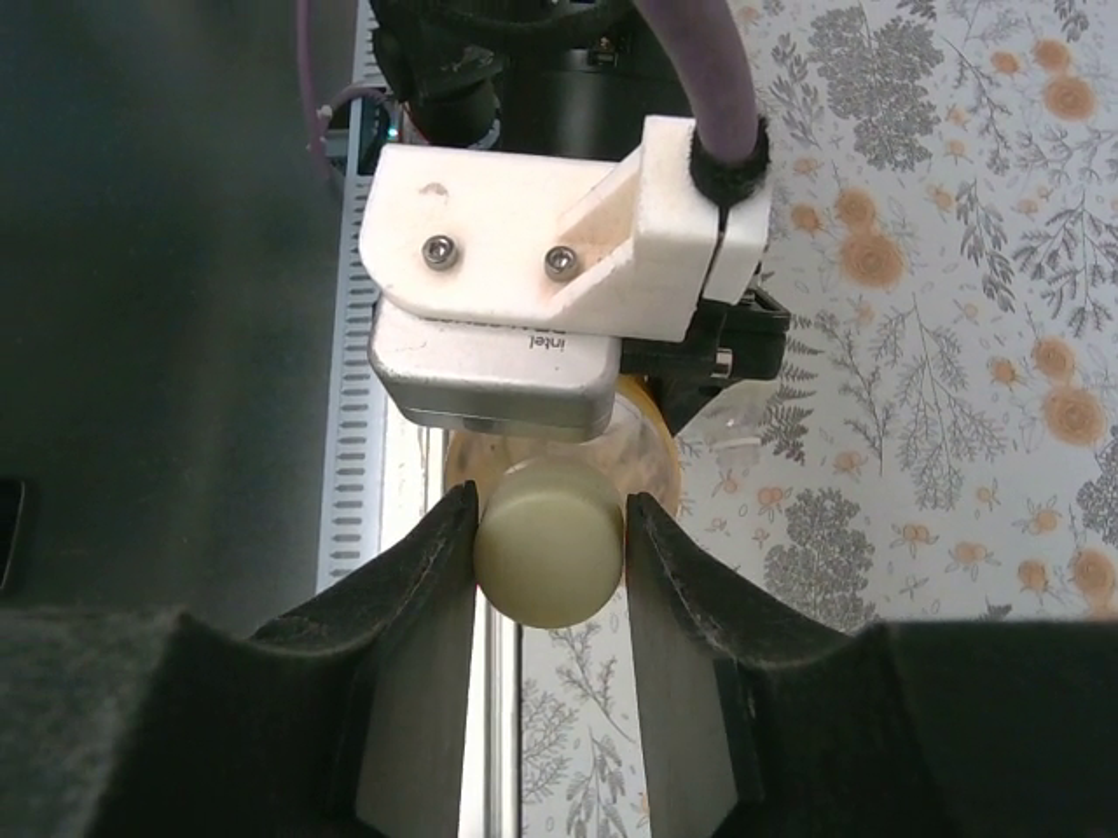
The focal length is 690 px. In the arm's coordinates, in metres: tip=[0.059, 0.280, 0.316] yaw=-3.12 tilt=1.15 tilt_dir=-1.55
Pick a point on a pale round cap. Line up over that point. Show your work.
Pale round cap: pixel (551, 559)
Where the gripper would land: (554, 504)
Error right in the picture: about 0.000 m
Error up in the picture: about -0.013 m
Picture right, in the arm's axes = (cos(yaw), sin(yaw)) = (cos(-3.12), sin(-3.12)) = (-1.000, -0.022)
Picture up, in the arm's axes = (-sin(yaw), cos(yaw)) = (0.022, -1.000)
Move = error right * picture right + error up * picture up = 0.000 * (-1.000, -0.022) + (-0.013) * (0.022, -1.000) = (0.000, 0.013) m
New position = tip + move = (0.059, 0.280) + (0.000, 0.013) = (0.059, 0.293) m
Length of the move = sqrt(0.000^2 + 0.013^2) = 0.013 m
Lined up before the move (within 0.02 m)? 0.013 < 0.02, so yes
